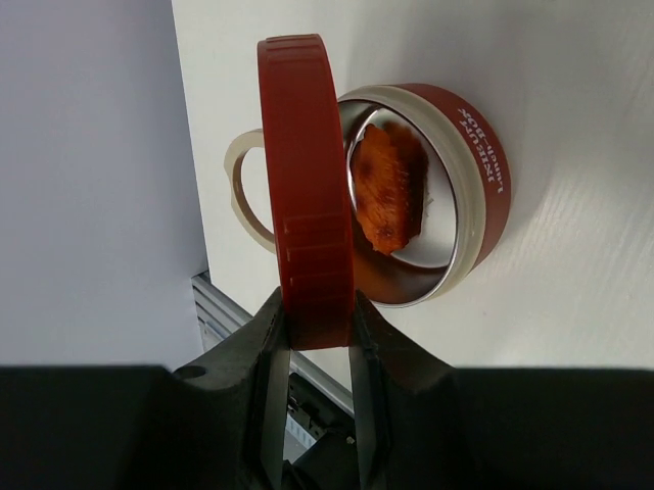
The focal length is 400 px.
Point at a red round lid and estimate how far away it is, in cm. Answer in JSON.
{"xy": [305, 157], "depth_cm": 10.6}
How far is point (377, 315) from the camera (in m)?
0.12
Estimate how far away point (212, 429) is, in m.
0.05
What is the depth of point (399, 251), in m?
0.26
